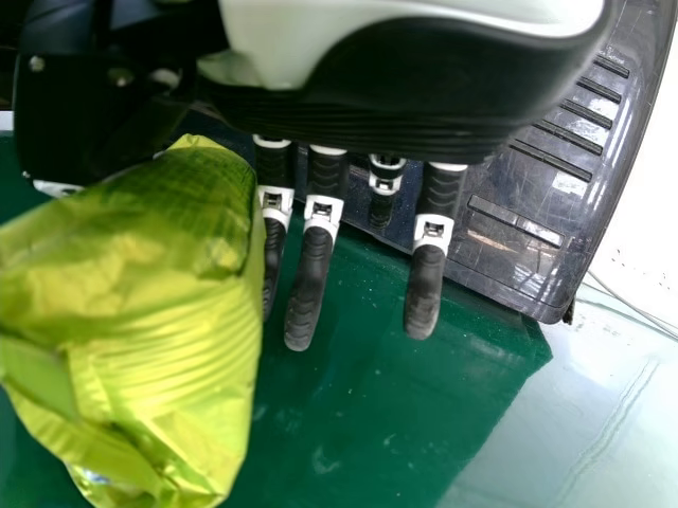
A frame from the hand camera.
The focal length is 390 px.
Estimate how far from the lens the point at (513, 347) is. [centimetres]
21.1 cm
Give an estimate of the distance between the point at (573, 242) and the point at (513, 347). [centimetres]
7.4 cm
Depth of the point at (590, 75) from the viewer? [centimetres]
20.3 cm
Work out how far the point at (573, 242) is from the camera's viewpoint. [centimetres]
22.2 cm
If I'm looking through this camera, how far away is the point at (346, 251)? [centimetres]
26.9 cm
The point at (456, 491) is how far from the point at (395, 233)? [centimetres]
20.0 cm
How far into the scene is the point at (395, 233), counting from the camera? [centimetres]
27.8 cm
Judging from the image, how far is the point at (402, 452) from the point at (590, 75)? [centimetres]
22.7 cm
